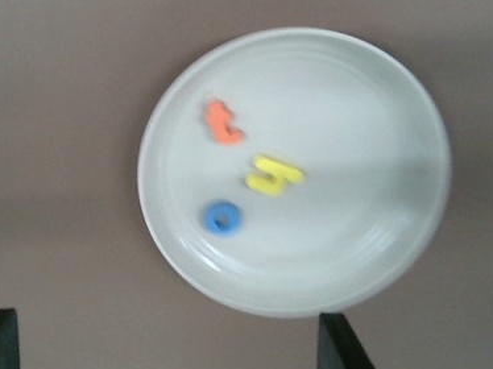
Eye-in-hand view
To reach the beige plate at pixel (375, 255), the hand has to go right.
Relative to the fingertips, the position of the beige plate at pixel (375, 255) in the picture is higher.
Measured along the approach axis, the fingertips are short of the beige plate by 18.7 centimeters.
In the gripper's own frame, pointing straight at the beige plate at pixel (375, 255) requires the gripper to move down.
